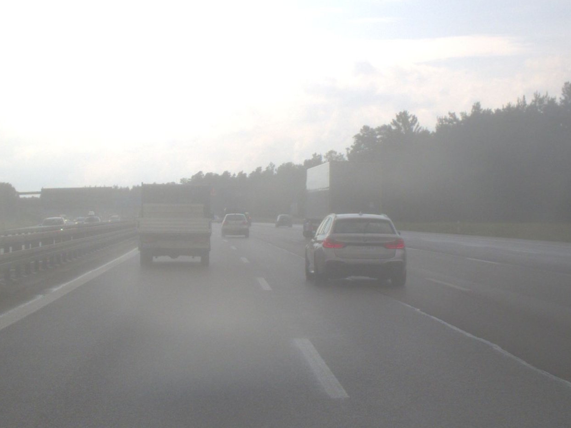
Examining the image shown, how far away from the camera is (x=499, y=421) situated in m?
11.6

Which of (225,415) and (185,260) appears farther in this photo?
(185,260)

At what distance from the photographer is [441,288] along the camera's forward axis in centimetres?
3001

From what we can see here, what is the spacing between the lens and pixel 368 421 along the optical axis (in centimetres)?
1134

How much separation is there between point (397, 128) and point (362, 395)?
206 ft

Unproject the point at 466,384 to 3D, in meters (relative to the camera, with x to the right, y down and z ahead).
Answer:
(1.54, 1.45, 13.59)

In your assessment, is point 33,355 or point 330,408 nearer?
point 330,408

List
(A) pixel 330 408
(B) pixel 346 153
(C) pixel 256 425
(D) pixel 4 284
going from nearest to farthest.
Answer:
(C) pixel 256 425 < (A) pixel 330 408 < (D) pixel 4 284 < (B) pixel 346 153

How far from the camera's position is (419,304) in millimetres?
30056

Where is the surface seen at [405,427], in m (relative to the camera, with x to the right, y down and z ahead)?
(0.83, 1.48, 11.02)

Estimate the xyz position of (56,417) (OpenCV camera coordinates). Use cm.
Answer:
(-165, 146, 1130)

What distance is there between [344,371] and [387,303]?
15.4 metres

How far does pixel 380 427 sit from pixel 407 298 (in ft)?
62.7

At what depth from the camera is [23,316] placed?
22.3 meters

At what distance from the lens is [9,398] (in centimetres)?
1254

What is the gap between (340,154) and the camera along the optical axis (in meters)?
75.3

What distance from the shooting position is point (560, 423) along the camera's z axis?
11.4 meters

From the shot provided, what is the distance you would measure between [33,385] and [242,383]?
6.09 ft

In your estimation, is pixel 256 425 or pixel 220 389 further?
pixel 220 389

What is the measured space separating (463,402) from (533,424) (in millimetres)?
1301

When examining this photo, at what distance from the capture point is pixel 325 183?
75442 millimetres

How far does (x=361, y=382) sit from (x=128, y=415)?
2.93 metres

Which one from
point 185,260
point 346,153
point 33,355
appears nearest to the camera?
point 33,355
